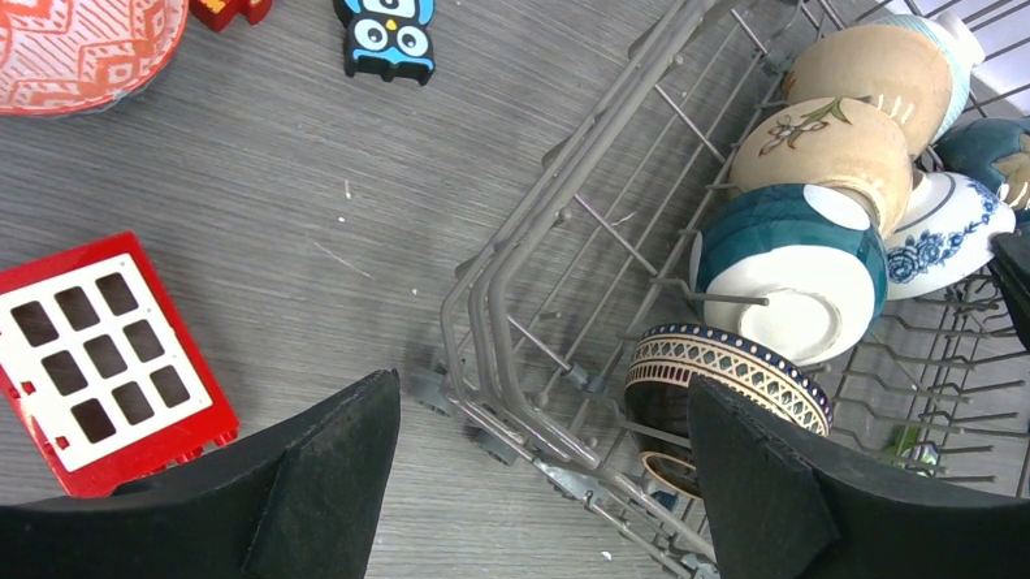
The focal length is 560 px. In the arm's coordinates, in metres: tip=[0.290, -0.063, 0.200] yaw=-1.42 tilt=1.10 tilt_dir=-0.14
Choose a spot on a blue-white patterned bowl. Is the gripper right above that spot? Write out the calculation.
Blue-white patterned bowl: pixel (955, 215)
Going straight down, the gripper lands at: (494, 386)
Offset right in the picture: about 0.346 m
Offset up in the picture: about 0.119 m
Picture right, in the arm's axes = (cos(yaw), sin(yaw)) = (cos(-1.42), sin(-1.42)) = (0.150, -0.989)
Picture up, in the arm's axes = (-sin(yaw), cos(yaw)) = (0.989, 0.150)
Move = offset right * picture right + offset up * picture up = 0.346 * (0.150, -0.989) + 0.119 * (0.989, 0.150) = (0.170, -0.324) m
Goal = tip + move = (0.290, -0.063) + (0.170, -0.324) = (0.460, -0.387) m
Length of the move = sqrt(0.170^2 + (-0.324)^2) = 0.366 m
Lined up (within 0.02 m)? 0.366 >= 0.02, so no
